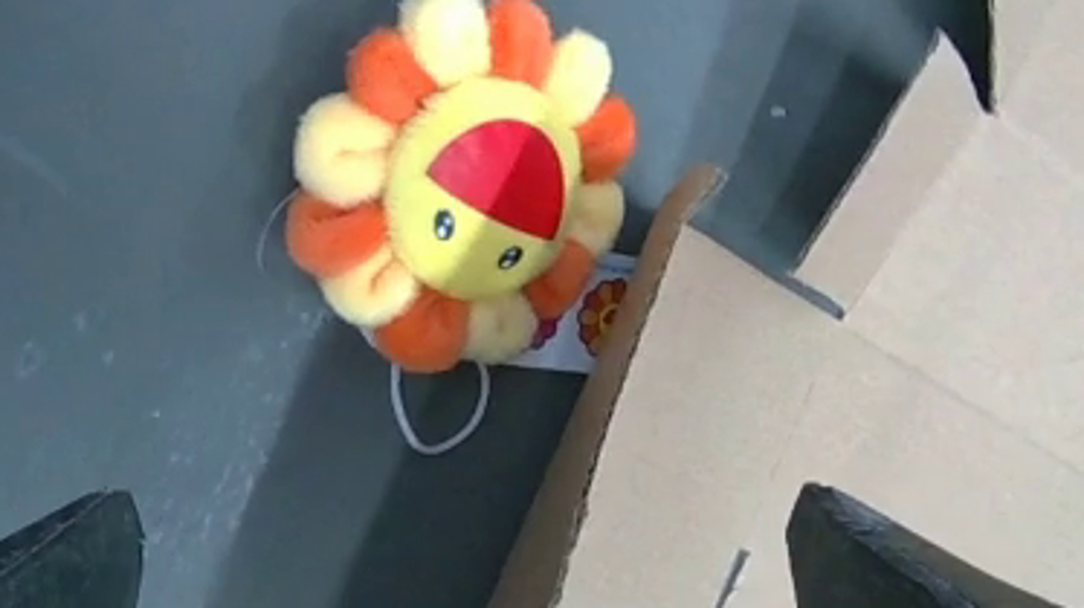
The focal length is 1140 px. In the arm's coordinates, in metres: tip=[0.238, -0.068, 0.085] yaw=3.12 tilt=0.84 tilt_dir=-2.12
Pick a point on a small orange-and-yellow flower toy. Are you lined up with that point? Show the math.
Small orange-and-yellow flower toy: pixel (468, 183)
Where the gripper would land, going straight down: (273, 416)
Offset right in the image ~ 0.029 m
Offset up in the image ~ 0.043 m
Image right, in the arm's axes = (cos(yaw), sin(yaw)) = (cos(3.12), sin(3.12)) = (-1.000, 0.022)
Image up, in the arm's axes = (-sin(yaw), cos(yaw)) = (-0.022, -1.000)
Move = offset right * image right + offset up * image up = 0.029 * (-1.000, 0.022) + 0.043 * (-0.022, -1.000) = (-0.030, -0.042) m
Goal = tip + move = (0.238, -0.068) + (-0.030, -0.042) = (0.208, -0.110) m
Distance to move = sqrt((-0.030)**2 + (-0.042)**2) = 0.052 m
Lined up (within 0.02 m)? 0.052 >= 0.02, so no
